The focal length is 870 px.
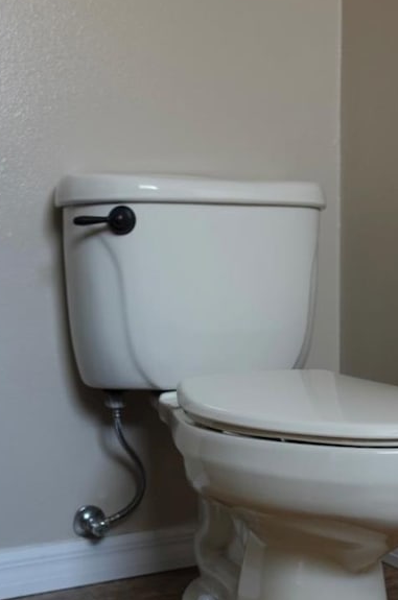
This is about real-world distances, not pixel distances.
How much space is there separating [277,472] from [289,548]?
0.50 ft

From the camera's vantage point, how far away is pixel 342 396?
3.77ft

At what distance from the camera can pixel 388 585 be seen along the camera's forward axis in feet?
5.02

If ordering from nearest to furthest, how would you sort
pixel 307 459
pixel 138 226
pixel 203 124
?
1. pixel 307 459
2. pixel 138 226
3. pixel 203 124

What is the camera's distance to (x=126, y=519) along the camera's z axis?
62.8 inches

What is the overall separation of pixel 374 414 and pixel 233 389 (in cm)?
22

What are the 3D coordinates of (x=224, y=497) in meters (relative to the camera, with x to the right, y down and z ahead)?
(0.03, 0.26, 1.14)

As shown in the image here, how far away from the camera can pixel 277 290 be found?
1.48 m

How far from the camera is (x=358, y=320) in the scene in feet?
5.63

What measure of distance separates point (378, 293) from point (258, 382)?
51 centimetres

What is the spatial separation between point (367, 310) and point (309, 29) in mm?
554

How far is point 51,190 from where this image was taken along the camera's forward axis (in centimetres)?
150

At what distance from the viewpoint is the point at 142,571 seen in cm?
160

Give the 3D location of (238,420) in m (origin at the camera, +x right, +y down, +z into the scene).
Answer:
(0.05, 0.15, 1.06)

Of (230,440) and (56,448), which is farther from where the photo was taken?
(56,448)

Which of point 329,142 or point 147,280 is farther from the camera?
point 329,142

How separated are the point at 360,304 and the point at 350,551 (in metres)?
0.71

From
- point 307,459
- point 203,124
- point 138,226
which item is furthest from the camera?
point 203,124

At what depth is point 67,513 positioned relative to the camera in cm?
154

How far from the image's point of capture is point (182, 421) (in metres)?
1.21

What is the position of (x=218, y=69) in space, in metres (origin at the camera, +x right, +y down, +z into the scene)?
(0.04, -0.43, 1.63)

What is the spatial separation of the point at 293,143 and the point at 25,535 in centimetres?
89

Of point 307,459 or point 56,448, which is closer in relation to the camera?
point 307,459
